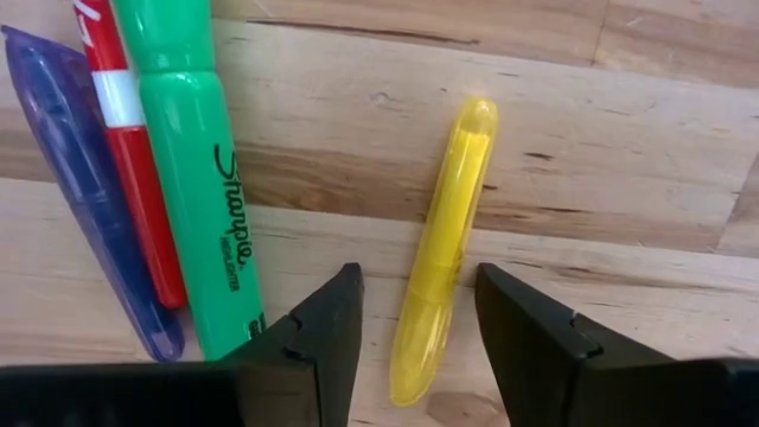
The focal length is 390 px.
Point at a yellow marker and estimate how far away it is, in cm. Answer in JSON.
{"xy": [445, 256], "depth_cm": 9.4}
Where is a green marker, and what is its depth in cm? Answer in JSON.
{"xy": [196, 166], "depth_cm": 8.0}
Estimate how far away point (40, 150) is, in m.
0.087
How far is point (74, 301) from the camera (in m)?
0.099
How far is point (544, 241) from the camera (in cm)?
9.4
